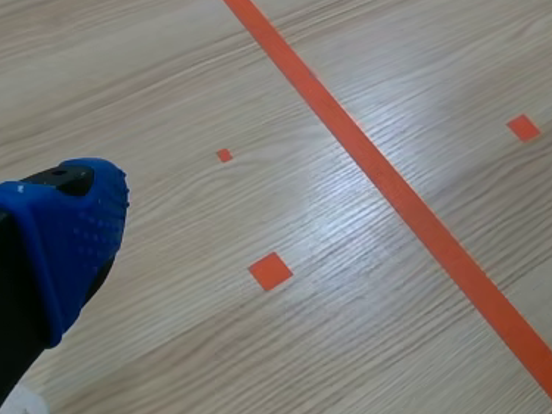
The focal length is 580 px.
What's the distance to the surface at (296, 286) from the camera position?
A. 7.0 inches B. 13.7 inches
B

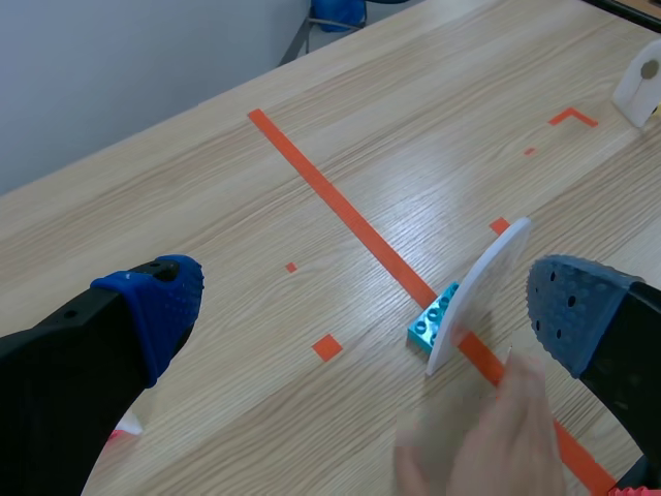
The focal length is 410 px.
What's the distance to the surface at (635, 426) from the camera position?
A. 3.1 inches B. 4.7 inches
A

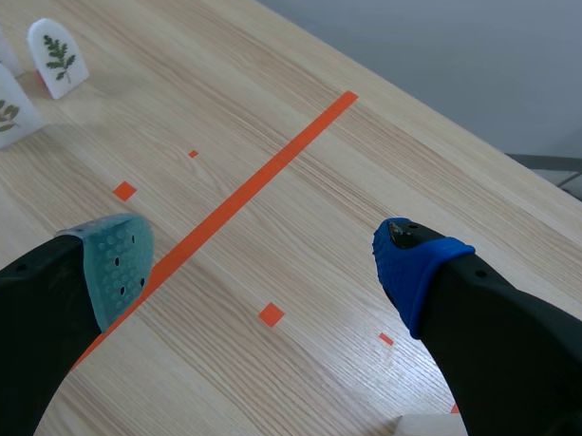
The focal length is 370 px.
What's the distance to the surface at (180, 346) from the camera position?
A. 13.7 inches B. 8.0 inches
A

